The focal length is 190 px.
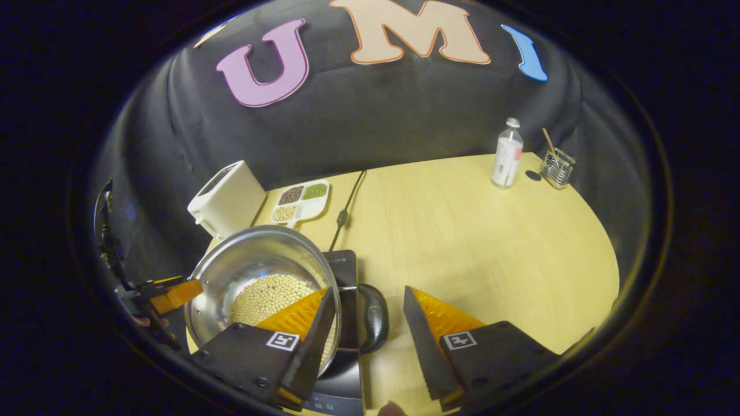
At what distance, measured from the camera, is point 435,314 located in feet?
0.324

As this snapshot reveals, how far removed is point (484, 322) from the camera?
0.190 metres

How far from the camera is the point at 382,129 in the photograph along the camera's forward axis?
0.447 meters

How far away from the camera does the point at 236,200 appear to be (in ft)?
1.263

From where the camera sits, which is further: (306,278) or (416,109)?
(416,109)

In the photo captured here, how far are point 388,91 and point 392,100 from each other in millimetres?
30

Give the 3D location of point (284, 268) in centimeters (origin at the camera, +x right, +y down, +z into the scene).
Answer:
(-12.7, 9.4, 24.3)

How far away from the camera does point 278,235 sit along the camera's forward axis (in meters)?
0.219

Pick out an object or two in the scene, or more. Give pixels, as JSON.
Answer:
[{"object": "small clear bottle", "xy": [507, 156]}]

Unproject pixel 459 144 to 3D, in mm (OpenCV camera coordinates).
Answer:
(266, -231, 472)

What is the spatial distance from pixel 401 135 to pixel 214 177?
55.4 centimetres

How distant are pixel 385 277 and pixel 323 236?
0.168 m

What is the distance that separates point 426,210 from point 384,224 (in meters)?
0.097

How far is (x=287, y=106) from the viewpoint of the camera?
37.7 cm

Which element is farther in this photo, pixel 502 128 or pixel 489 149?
pixel 489 149

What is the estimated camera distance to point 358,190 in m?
0.480

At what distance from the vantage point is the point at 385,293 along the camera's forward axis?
0.268m

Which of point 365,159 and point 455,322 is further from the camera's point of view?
point 365,159
